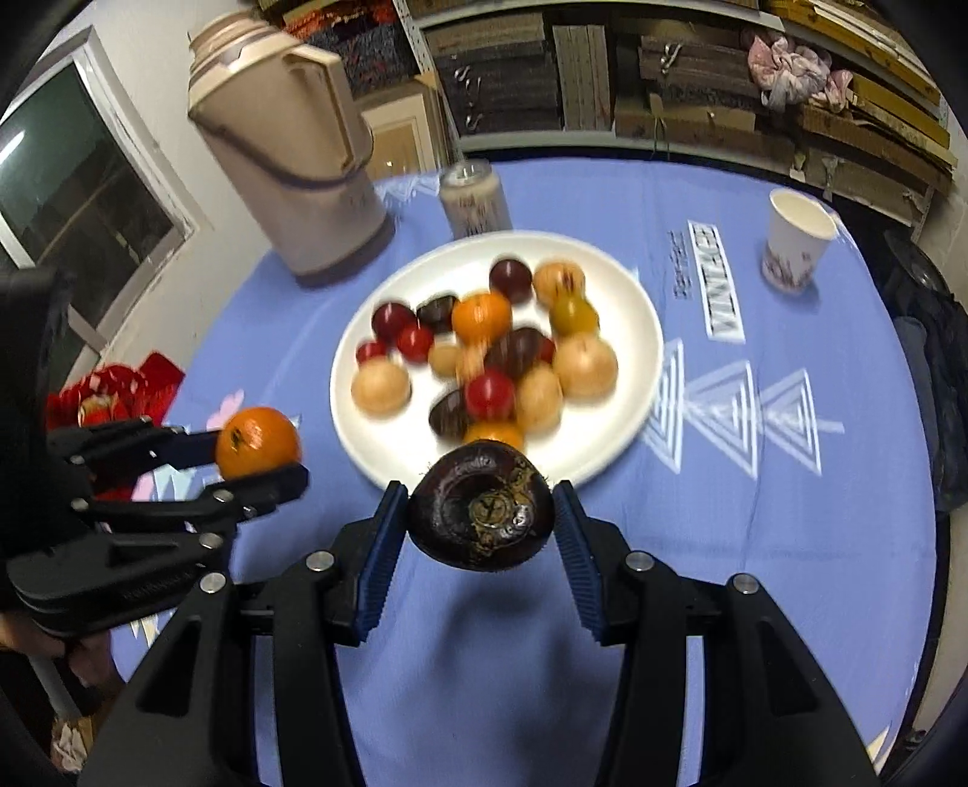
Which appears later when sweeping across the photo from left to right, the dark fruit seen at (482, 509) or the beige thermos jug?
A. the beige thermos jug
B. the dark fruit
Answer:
B
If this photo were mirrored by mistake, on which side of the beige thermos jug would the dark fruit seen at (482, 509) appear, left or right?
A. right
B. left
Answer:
B
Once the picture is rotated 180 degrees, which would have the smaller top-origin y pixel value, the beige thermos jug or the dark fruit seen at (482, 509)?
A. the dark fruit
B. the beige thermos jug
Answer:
A
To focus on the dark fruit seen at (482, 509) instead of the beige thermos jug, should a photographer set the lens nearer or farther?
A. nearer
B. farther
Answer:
A
